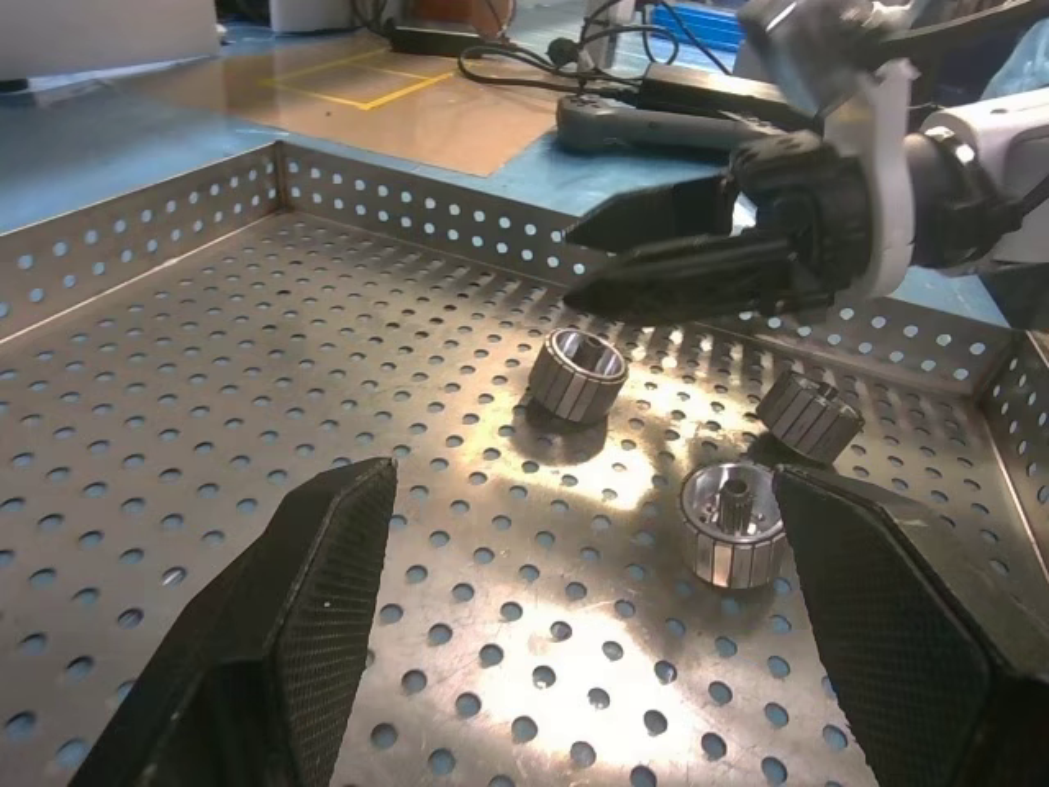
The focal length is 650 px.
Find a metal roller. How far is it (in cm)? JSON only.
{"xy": [577, 377], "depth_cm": 24.3}
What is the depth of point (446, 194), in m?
0.34
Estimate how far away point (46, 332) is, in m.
0.26
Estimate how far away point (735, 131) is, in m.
0.55
